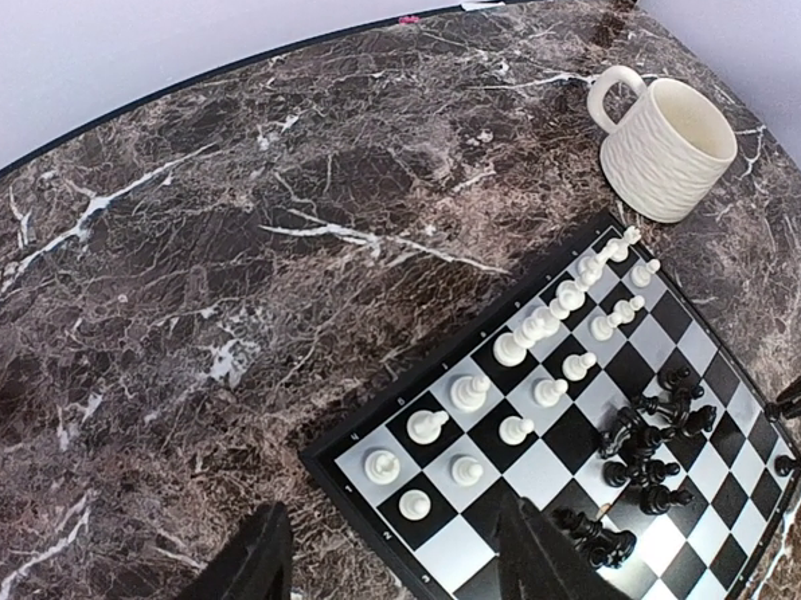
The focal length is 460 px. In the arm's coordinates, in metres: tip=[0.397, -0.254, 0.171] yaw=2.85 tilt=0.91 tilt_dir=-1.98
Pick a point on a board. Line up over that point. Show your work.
Board: at (699, 552)
Where the gripper would land: (356, 512)
Offset right in the image ~ 0.220 m
Offset up in the image ~ -0.055 m
Image right, in the arm's axes = (cos(yaw), sin(yaw)) = (cos(2.85), sin(2.85)) = (-0.958, 0.287)
Image up, in the arm's axes = (-sin(yaw), cos(yaw)) = (-0.287, -0.958)
Move = offset right * image right + offset up * image up = 0.220 * (-0.958, 0.287) + (-0.055) * (-0.287, -0.958) = (-0.195, 0.116) m
Goal = tip + move = (0.397, -0.254) + (-0.195, 0.116) = (0.202, -0.138) m
Length of the move = sqrt((-0.195)**2 + 0.116**2) = 0.227 m
Lined up before moving (within 0.02 m)? 0.227 >= 0.02, so no
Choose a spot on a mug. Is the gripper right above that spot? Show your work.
Mug: at (669, 149)
Where the gripper would land: (356, 512)
Offset right in the image ~ 0.223 m
Offset up in the image ~ 0.221 m
Image right, in the arm's axes = (cos(yaw), sin(yaw)) = (cos(2.85), sin(2.85)) = (-0.958, 0.287)
Image up, in the arm's axes = (-sin(yaw), cos(yaw)) = (-0.287, -0.958)
Move = offset right * image right + offset up * image up = 0.223 * (-0.958, 0.287) + 0.221 * (-0.287, -0.958) = (-0.277, -0.148) m
Goal = tip + move = (0.397, -0.254) + (-0.277, -0.148) = (0.120, -0.402) m
Length of the move = sqrt((-0.277)**2 + (-0.148)**2) = 0.314 m
Lined up (within 0.02 m)? 0.314 >= 0.02, so no
